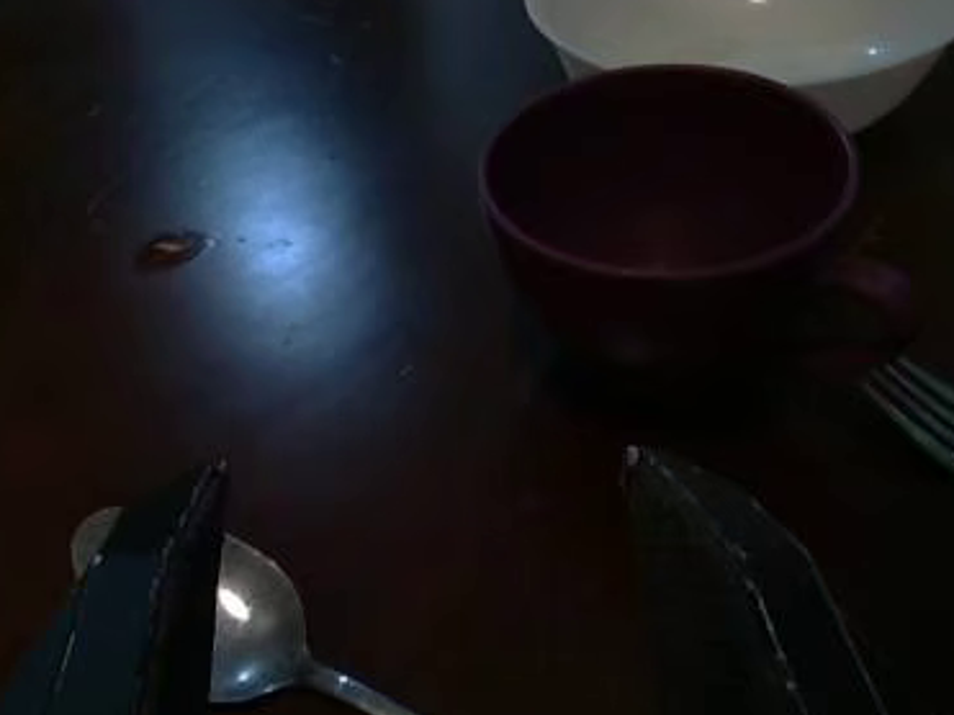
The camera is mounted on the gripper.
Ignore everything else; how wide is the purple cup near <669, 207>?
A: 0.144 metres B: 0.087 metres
B

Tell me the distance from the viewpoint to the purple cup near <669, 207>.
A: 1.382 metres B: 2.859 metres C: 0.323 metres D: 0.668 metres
C

